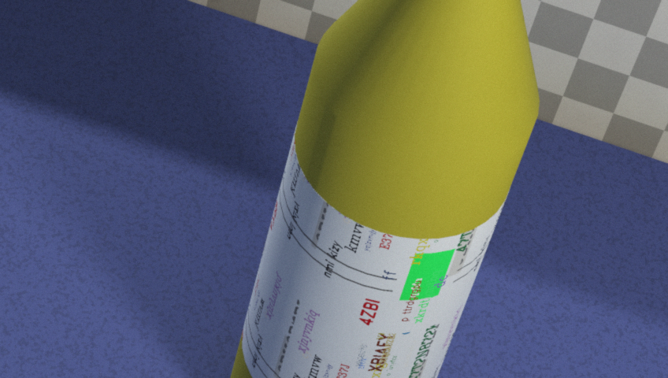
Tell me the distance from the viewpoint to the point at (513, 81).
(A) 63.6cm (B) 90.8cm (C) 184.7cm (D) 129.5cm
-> (A) 63.6cm
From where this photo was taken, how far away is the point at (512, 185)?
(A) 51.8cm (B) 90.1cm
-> (B) 90.1cm
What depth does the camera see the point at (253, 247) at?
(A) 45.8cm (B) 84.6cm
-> (B) 84.6cm
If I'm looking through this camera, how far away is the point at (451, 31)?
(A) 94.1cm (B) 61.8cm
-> (B) 61.8cm
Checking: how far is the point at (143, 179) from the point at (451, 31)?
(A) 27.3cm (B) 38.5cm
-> (A) 27.3cm
